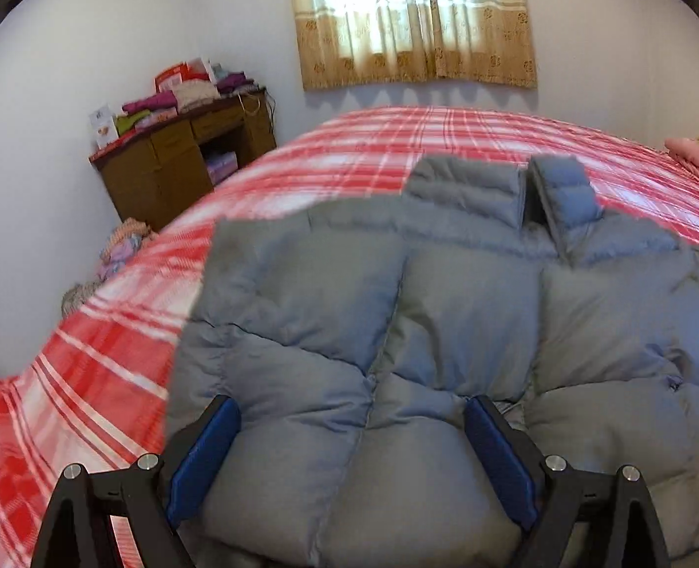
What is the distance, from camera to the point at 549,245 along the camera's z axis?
0.202 meters

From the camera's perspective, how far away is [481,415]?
0.088 metres

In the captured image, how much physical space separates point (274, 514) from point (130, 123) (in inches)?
73.48

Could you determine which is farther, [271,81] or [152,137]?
[271,81]

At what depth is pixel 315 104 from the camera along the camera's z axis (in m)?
1.922

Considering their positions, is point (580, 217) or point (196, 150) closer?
point (580, 217)

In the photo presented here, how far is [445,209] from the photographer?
22.7cm

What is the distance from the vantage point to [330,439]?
9.3cm

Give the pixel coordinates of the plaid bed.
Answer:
[75, 392]

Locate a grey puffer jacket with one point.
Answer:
(446,328)

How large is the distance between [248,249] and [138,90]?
7.422ft

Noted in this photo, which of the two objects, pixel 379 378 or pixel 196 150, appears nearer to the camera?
pixel 379 378

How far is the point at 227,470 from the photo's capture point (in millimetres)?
78

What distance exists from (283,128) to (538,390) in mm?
2421

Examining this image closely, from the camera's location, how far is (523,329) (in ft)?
0.383

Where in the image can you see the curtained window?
(416, 26)

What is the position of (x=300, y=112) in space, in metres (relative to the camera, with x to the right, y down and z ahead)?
(-0.361, -1.281, 1.983)

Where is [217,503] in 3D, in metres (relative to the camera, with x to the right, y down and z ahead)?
(-0.041, 0.066, 0.068)

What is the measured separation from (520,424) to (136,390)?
223 millimetres

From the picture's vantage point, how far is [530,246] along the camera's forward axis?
20.5 cm
